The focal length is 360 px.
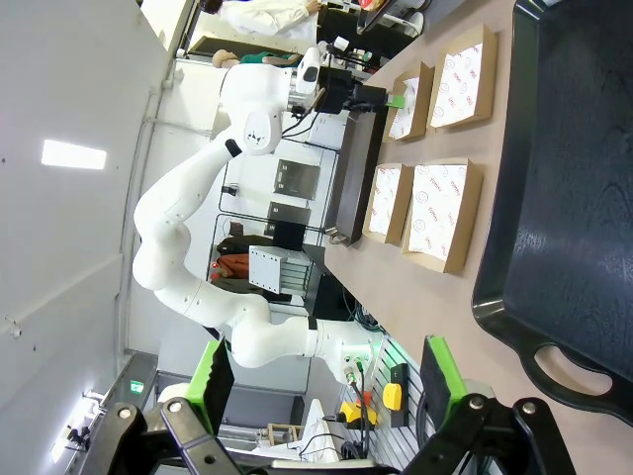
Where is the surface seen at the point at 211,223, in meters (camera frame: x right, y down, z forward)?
(-1.380, -0.297, 4.487)

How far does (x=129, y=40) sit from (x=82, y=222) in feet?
5.932

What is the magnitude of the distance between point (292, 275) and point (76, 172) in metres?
2.071

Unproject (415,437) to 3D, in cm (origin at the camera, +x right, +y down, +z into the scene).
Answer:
(20.9, 40.9, 67.1)

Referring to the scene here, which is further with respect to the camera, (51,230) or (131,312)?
(131,312)

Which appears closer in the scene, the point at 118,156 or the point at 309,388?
the point at 118,156

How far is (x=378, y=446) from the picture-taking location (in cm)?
81.5

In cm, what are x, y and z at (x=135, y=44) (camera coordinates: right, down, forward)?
(-185.3, -205.7, 290.8)

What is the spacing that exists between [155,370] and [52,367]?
217.0cm

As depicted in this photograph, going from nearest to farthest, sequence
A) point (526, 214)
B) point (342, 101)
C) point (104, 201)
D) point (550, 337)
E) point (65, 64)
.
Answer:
point (550, 337) → point (526, 214) → point (342, 101) → point (65, 64) → point (104, 201)

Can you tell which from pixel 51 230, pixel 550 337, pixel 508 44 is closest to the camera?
pixel 550 337

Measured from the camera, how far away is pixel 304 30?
208.9 centimetres

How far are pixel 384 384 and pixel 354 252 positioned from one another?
1.143ft

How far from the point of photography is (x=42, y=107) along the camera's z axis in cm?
175.3

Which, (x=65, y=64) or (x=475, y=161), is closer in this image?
(x=475, y=161)

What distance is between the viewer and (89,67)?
221.1 cm

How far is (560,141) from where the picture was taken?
278mm

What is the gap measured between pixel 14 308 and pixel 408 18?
421.0 centimetres

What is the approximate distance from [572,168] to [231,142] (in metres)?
0.581

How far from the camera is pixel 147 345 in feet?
14.749

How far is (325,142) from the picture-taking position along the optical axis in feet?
14.822

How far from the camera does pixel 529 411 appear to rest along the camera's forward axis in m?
0.086

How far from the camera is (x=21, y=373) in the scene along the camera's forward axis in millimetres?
1836
